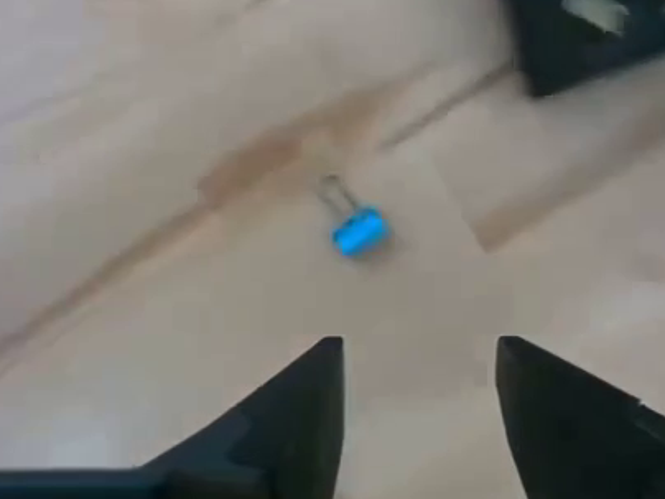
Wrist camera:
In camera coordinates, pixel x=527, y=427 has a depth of 0.086 metres.
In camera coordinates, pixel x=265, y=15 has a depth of 0.162 metres.
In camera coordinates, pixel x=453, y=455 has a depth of 0.177 metres.
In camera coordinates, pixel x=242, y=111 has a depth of 0.165 metres.
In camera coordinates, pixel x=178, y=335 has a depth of 0.174 metres.
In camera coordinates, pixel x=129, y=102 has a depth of 0.166 metres.
